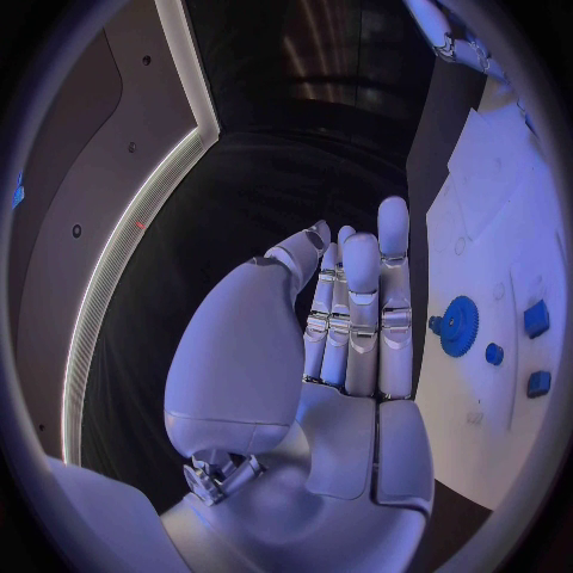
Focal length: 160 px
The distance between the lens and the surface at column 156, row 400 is 23.0 inches.
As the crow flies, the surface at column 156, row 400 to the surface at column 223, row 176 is 46.1 inches.
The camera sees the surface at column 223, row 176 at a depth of 38.9 inches.
